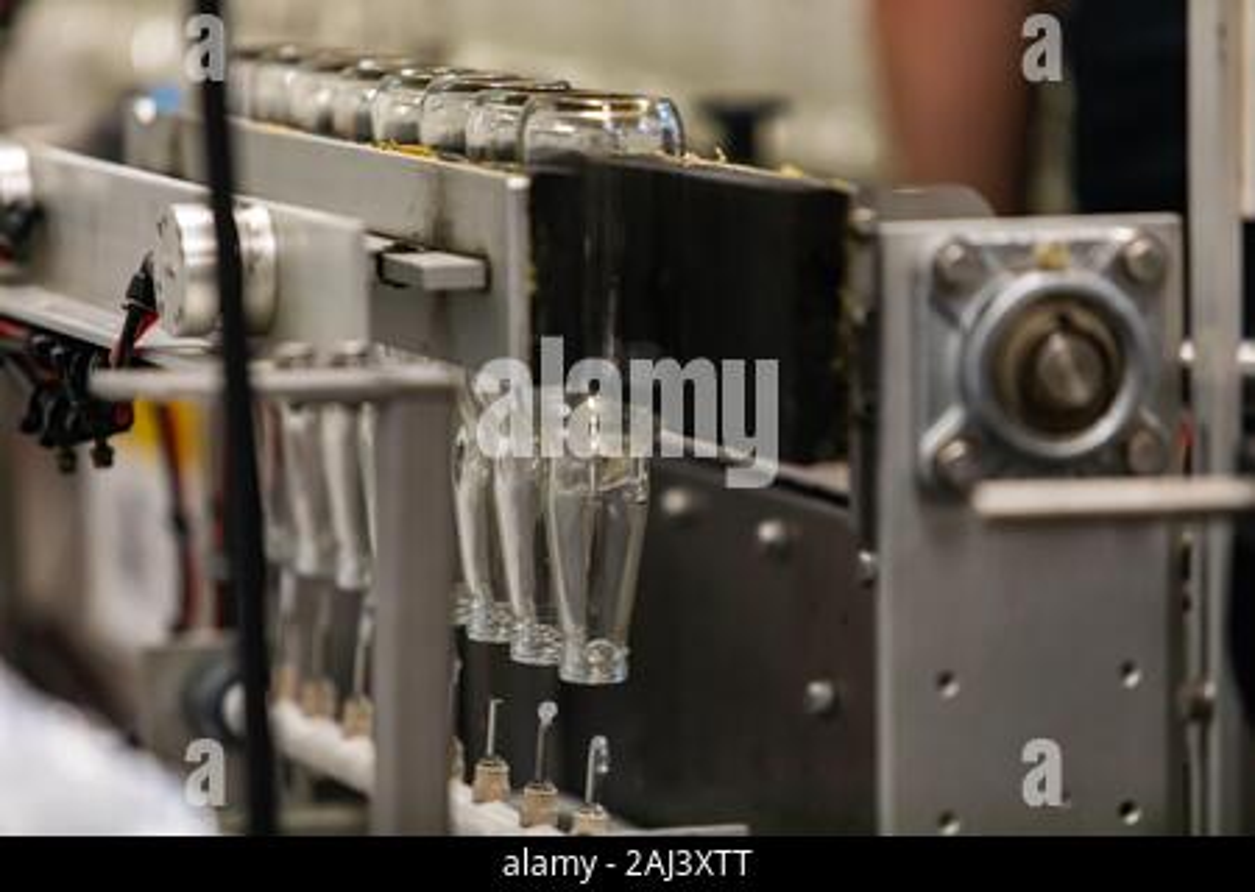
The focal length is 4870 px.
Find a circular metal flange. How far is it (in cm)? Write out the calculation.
Pixel: (1061, 363)
Endpoints: (969, 405), (1144, 327)
Size in pixels = √((1144 − 969)² + (405 − 327)²) = 192 px
Actual size ≈ 7.3 cm
Distance from the camera = focal length × actual size ÷ size in pixels = 4870 × 7.3 ÷ 192 = 185.2 cm
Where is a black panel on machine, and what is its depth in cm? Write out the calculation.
Pixel: (698, 277)
Endpoints: (534, 202), (838, 338)
Size in pixels = √((838 − 534)² + (338 − 202)²) = 333 px
Actual size ≈ 13.0 cm
Distance from the camera = focal length × actual size ÷ size in pixels = 4870 × 13.0 ÷ 333 = 190.1 cm
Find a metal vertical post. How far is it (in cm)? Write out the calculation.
Pixel: (416, 614)
Endpoints: (411, 832), (416, 397)
Size in pixels = √((416 − 411)² + (832 − 397)²) = 435 px
Actual size ≈ 15.8 cm
Distance from the camera = focal length × actual size ÷ size in pixels = 4870 × 15.8 ÷ 435 = 176.9 cm
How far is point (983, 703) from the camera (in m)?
1.888
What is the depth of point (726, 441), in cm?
194.5
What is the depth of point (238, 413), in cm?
167.2
